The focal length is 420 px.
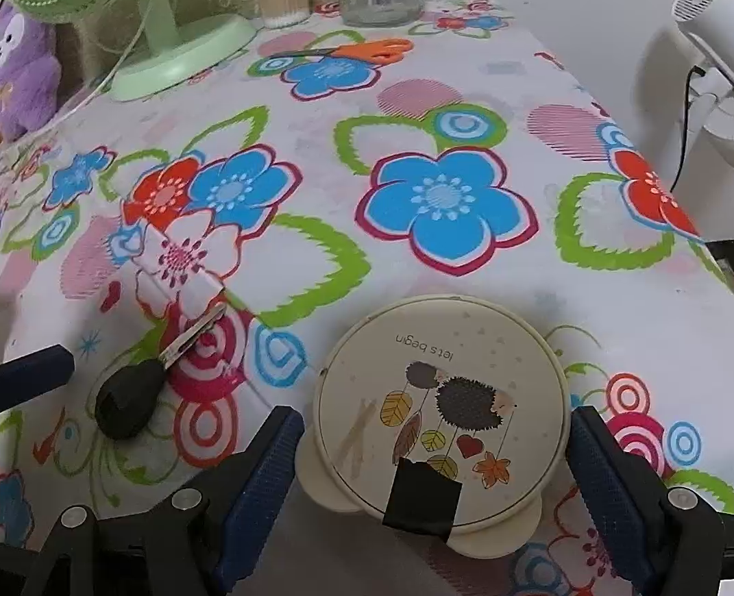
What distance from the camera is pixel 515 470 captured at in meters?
0.099

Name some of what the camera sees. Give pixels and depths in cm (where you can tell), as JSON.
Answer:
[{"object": "purple plush toy", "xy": [24, 66]}, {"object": "round cream tin", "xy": [438, 417], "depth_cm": 11.1}]

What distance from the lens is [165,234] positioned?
0.674 feet

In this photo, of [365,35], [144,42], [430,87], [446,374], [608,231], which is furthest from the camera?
[144,42]

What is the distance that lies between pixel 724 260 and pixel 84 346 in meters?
1.416

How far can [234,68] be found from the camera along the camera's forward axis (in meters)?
0.326

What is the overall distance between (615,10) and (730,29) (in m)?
0.190

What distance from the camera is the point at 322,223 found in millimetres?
191

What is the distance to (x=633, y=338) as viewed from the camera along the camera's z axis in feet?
0.445

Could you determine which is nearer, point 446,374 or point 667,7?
point 446,374

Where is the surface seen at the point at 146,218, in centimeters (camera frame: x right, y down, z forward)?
(-12.8, -4.5, 21.6)

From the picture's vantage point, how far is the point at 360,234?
0.183 metres

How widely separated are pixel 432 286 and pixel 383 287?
0.019 metres

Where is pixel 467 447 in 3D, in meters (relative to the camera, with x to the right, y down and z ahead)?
(0.026, 0.040, 0.105)

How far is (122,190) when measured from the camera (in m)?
0.241

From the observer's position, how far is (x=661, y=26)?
42.3cm

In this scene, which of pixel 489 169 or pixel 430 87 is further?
pixel 430 87

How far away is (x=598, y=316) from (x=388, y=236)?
0.093m
